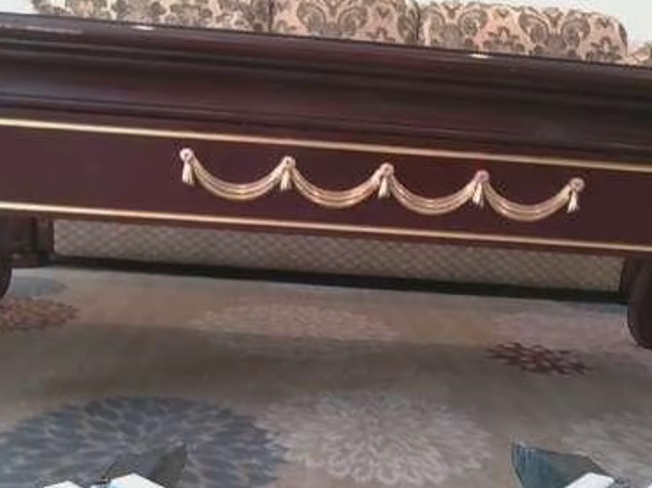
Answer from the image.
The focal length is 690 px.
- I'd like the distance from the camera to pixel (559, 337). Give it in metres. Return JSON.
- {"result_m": 1.614}
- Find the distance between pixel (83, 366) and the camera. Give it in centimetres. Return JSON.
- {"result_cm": 117.0}
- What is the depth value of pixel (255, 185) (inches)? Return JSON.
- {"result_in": 30.6}
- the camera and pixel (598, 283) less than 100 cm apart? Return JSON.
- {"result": false}
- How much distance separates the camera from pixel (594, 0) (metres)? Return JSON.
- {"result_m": 2.831}
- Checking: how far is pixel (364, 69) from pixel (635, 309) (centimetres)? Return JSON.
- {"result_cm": 113.9}
